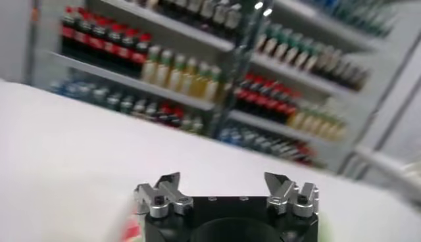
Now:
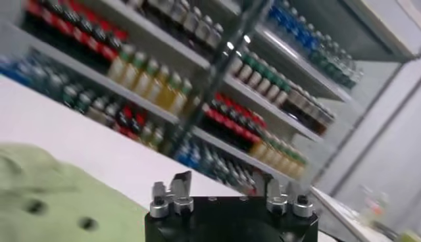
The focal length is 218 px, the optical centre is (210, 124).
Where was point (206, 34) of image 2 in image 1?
[225, 17]
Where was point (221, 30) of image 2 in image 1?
[239, 8]
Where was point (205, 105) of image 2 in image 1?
[236, 88]
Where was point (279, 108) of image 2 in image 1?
[310, 74]
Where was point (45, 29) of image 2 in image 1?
[81, 49]
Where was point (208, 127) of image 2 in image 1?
[242, 108]
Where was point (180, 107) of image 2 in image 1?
[213, 94]
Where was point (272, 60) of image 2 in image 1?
[293, 26]
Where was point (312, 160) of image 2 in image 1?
[351, 119]
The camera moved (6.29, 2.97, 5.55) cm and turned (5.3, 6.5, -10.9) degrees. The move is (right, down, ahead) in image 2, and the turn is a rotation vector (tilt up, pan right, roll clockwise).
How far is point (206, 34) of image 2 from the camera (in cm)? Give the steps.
In image 1: (225, 17)
Lens distortion: small
Corrected for the turn = (225, 17) rotated by (-5.3, -6.5, 10.9) degrees = (217, 44)
Disparity in x = 217 - 206 = 11 px
Pixels from centre = 217 - 210 = 7 px
Depth = (focal length × move right - pixels from centre × move ahead) / disparity = (218 × 6.29 - 7 × 5.55) / 11 = (1371.22 - 38.85) / 11 = 1332.37 / 11 = 121.1 cm
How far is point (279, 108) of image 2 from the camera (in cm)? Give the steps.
In image 1: (310, 74)
Lens distortion: small
Corrected for the turn = (310, 74) rotated by (-5.3, -6.5, 10.9) degrees = (286, 113)
Disparity in x = 286 - 279 = 7 px, too small to triangulate
Depth ≈ 141.7 cm
